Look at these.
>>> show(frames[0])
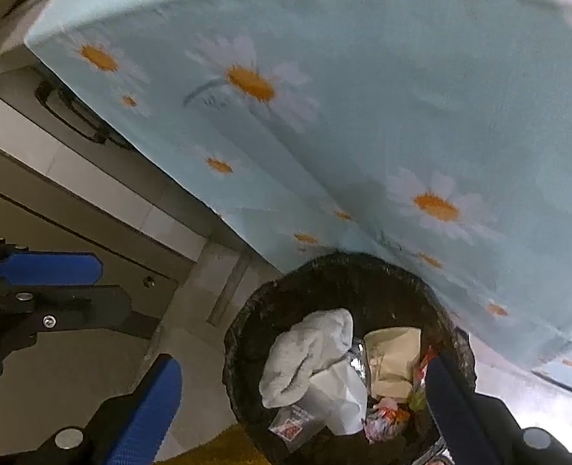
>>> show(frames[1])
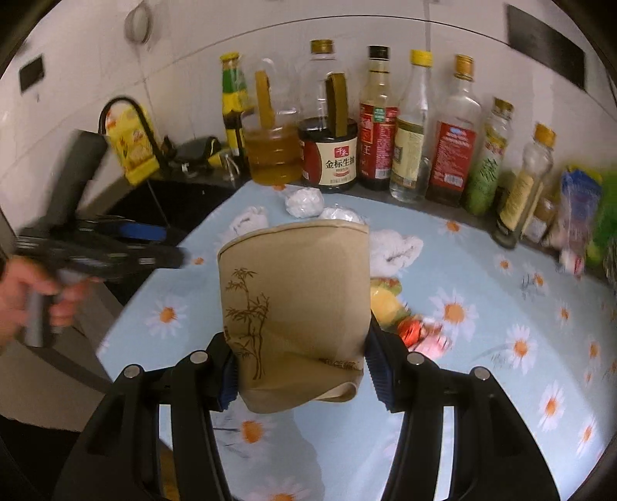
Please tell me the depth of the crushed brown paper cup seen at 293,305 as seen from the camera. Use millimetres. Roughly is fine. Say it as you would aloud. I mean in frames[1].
Eighty-seven millimetres
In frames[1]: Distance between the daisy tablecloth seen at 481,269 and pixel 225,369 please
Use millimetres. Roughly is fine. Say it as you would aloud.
Three hundred nineteen millimetres
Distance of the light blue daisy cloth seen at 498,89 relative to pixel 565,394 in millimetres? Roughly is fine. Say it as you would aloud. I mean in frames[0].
Eight hundred eighty-three millimetres
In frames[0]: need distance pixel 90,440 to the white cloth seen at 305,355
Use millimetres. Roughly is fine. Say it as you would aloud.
Three hundred sixty-six millimetres
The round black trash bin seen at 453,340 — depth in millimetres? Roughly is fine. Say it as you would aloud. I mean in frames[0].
Three hundred thirty-seven millimetres
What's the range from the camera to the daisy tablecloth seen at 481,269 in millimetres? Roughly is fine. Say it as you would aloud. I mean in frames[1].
Two hundred fifty-two millimetres
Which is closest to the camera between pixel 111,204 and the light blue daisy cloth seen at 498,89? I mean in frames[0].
The light blue daisy cloth seen at 498,89
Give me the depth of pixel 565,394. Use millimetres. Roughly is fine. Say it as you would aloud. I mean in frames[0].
Six hundred fifty-four millimetres
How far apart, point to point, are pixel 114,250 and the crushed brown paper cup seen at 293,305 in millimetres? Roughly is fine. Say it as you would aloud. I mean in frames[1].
One hundred thirty-seven millimetres
